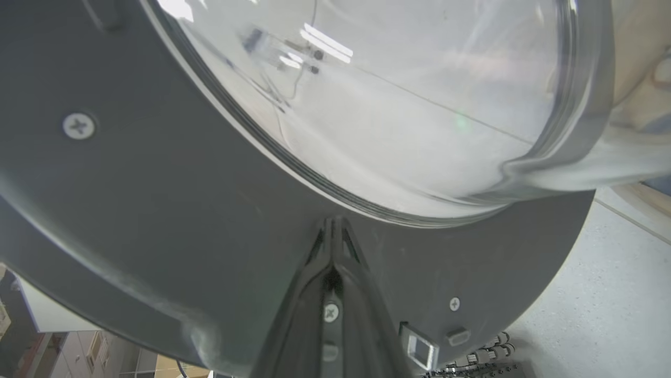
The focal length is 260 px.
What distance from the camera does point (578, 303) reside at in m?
0.399

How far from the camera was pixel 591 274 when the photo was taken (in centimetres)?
39.6

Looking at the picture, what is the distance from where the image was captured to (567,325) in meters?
0.402

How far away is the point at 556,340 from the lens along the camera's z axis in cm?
40.6

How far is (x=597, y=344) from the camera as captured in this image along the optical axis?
365mm

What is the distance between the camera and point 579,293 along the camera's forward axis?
0.402 metres

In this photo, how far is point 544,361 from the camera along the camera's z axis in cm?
41.0

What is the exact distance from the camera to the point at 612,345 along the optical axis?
1.153 feet
